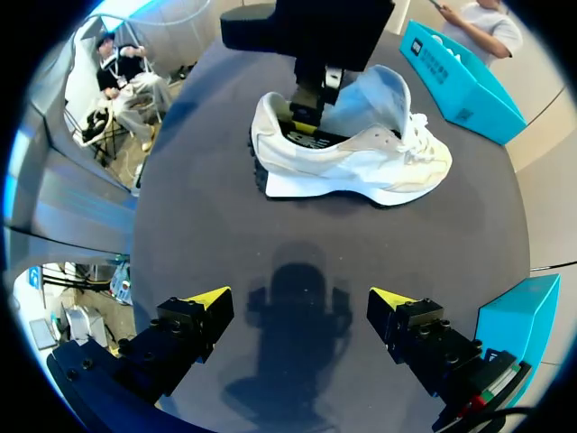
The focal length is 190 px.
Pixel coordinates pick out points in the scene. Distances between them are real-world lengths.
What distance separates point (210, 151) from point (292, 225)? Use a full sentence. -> The actual distance between point (210, 151) and point (292, 225) is close to 7.4 in.
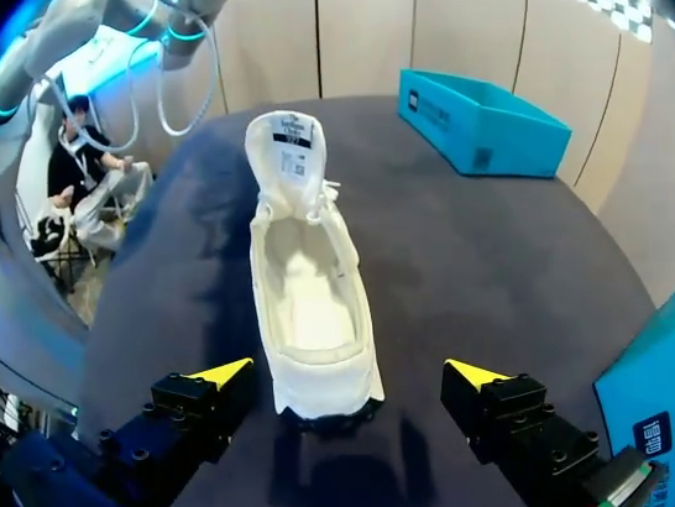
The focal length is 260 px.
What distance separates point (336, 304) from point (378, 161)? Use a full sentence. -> The actual distance between point (336, 304) and point (378, 161) is close to 12.4 in.
